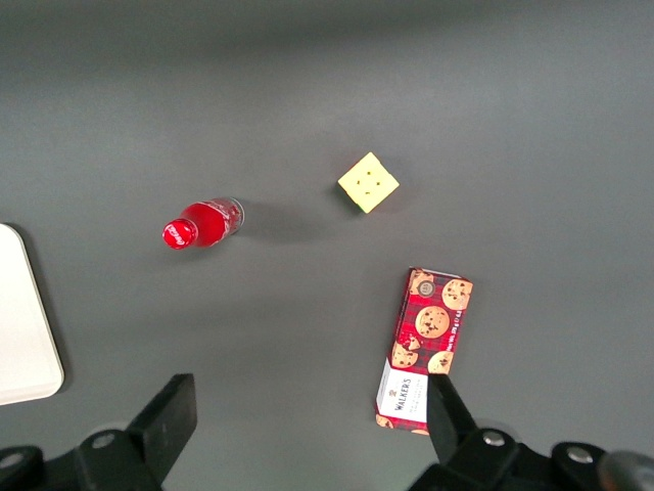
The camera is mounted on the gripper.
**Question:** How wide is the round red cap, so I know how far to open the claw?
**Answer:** Roughly 32 millimetres.

